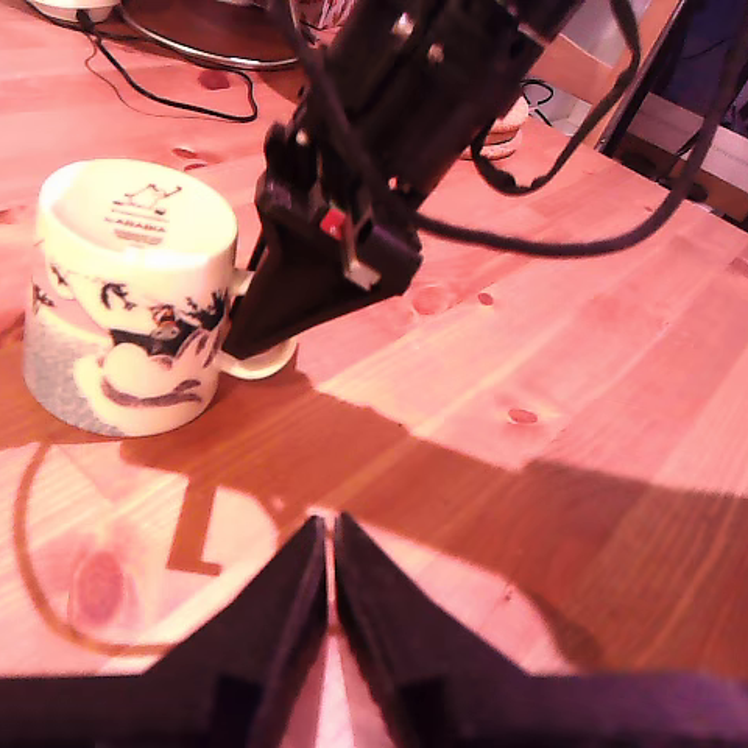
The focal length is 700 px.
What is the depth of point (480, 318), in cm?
43.3
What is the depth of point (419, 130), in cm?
23.3
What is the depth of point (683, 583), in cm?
31.5
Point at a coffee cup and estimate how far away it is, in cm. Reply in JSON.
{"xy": [131, 298], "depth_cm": 24.6}
